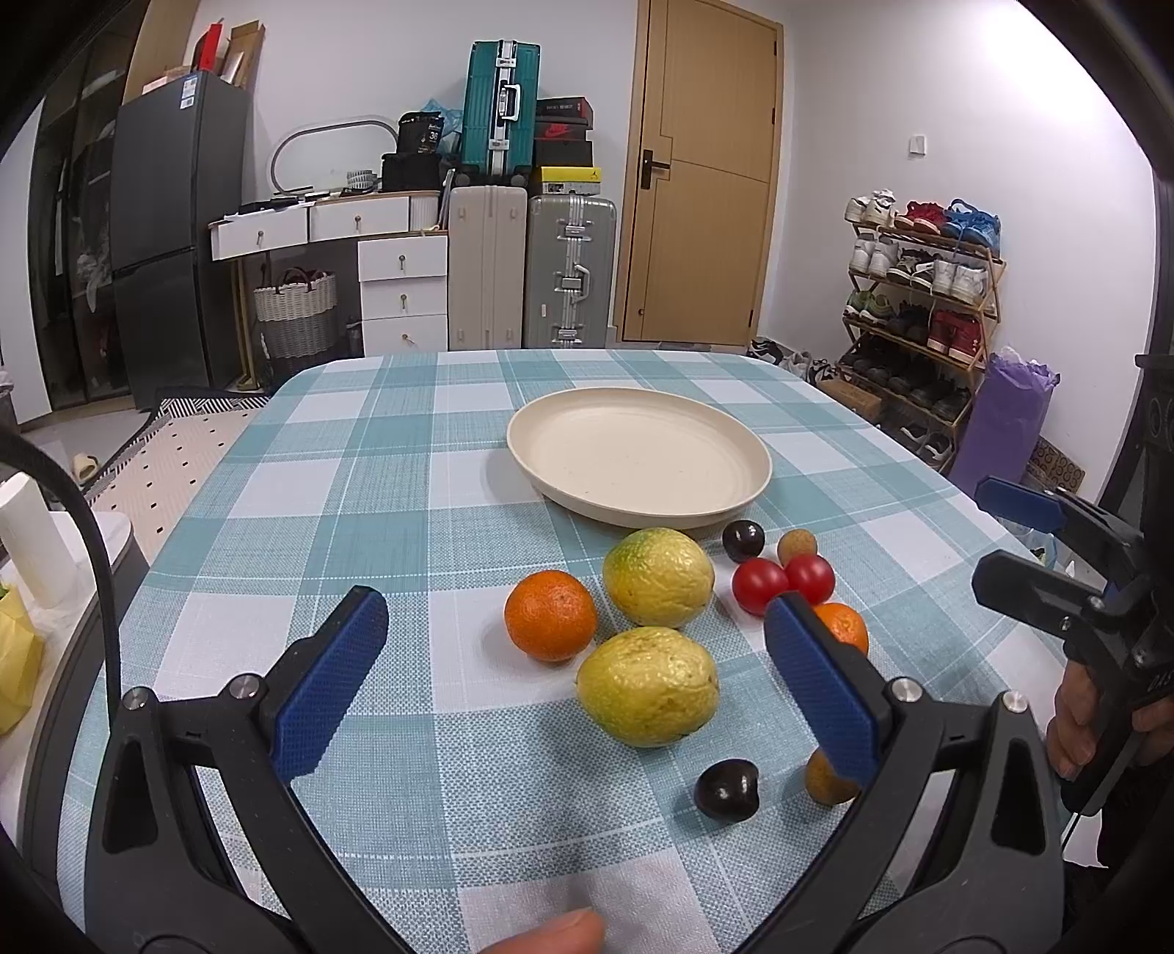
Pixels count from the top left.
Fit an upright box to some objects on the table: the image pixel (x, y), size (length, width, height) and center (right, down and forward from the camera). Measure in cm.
- dark purple plum: [727, 790]; [2.3, 2.0, 2.3]; [4.9, 11.6, 12.8] cm

